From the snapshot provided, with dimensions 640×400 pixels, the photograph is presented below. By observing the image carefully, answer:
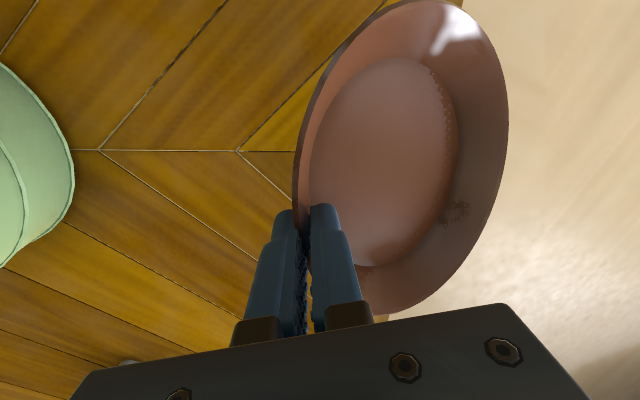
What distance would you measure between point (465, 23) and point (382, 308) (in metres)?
0.142

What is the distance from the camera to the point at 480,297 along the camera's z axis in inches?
40.56

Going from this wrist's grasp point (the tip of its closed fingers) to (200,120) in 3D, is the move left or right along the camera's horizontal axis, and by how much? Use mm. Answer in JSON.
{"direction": "left", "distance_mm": 85}

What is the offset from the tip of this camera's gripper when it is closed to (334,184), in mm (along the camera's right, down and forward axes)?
(12, -18, 10)

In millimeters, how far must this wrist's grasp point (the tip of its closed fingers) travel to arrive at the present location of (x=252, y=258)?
168

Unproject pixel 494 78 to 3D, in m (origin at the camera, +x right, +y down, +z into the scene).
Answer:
(0.095, -0.066, 0.149)

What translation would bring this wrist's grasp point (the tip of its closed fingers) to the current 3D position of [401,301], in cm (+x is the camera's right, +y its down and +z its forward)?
(5.0, 4.6, 3.1)

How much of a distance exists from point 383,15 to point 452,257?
0.465ft

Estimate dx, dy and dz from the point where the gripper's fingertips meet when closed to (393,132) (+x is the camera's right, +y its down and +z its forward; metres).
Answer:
(0.044, -0.046, 0.023)

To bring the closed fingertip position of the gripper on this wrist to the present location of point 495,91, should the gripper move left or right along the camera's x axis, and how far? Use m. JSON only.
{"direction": "right", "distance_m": 0.104}

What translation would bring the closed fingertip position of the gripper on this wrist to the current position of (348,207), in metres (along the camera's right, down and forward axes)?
(0.020, -0.007, 0.018)

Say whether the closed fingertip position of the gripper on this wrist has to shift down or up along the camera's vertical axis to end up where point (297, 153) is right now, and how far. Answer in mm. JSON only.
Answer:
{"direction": "up", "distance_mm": 27}

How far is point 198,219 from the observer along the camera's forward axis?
0.797 feet

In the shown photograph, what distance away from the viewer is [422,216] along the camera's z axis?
6.85 inches

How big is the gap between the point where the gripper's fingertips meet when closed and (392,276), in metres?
0.071

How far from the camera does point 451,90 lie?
157 mm

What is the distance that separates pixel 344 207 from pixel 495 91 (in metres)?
0.109

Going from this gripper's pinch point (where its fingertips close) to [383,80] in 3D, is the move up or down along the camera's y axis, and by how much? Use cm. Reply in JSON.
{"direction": "up", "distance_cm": 6.8}

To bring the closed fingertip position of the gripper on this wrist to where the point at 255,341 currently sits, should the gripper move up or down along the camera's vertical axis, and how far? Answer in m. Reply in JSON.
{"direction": "down", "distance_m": 0.019}

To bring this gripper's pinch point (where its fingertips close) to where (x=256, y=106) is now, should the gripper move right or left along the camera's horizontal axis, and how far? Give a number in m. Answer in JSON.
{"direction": "left", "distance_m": 0.043}
